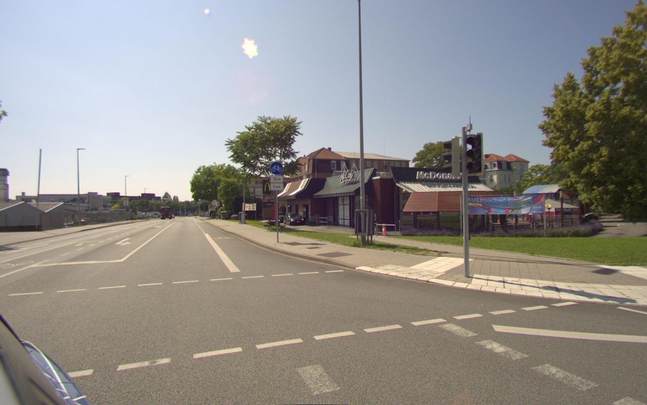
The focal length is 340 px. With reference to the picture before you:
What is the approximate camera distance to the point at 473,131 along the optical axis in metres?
7.32

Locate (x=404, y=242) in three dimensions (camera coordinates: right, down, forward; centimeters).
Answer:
(357, 165, 1386)

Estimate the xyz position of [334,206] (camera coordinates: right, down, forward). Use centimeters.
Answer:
(183, 60, 3781)

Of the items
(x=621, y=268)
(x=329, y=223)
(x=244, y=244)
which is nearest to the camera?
(x=621, y=268)

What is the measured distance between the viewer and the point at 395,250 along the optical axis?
1066 centimetres

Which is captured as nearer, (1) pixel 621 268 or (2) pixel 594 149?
(1) pixel 621 268

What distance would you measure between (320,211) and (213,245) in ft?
83.4

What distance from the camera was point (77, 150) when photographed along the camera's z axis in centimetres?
4061

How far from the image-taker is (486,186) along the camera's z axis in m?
30.9

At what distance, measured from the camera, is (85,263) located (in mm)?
9497

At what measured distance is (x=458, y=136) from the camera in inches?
296

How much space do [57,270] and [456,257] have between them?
1041cm

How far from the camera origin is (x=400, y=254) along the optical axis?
10020 mm

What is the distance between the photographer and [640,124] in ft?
53.0

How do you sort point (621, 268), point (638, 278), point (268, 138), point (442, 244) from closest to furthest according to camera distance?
1. point (638, 278)
2. point (621, 268)
3. point (442, 244)
4. point (268, 138)

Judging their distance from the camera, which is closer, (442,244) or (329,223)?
(442,244)

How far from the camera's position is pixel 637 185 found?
639 inches

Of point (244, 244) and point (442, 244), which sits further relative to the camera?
point (244, 244)

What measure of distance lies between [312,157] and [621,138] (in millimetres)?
61923

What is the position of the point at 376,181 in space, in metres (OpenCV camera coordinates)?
(4.98, -1.64, 28.83)

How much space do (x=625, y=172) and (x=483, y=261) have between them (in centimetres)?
1395

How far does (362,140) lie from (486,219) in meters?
17.5

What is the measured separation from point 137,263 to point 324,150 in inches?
2838
